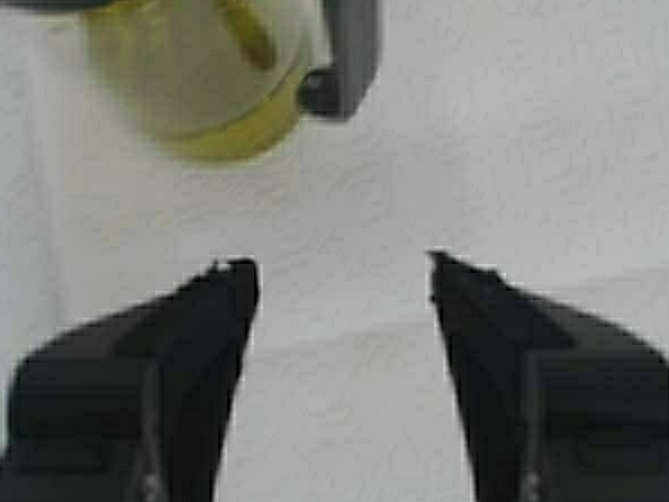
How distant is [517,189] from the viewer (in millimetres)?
263

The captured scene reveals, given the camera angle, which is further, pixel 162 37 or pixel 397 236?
pixel 397 236

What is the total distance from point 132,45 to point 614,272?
178 mm

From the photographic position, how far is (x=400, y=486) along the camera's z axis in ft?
0.849

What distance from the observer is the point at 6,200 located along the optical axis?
270 millimetres

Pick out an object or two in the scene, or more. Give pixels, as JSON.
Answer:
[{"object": "oil jug", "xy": [201, 78]}]

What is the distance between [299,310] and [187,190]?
0.064 meters

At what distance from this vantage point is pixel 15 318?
0.868 feet

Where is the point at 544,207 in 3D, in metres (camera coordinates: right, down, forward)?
(0.077, -0.016, 0.261)

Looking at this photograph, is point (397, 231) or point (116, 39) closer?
point (116, 39)

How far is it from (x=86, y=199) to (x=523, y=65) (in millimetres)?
173

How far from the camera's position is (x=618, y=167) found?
25.8cm

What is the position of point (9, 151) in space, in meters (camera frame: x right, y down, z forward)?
(-0.120, -0.037, 0.271)

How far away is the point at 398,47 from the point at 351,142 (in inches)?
1.62

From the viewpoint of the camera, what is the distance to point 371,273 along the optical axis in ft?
0.876

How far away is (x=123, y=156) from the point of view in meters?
0.281

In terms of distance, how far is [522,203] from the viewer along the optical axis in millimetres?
262
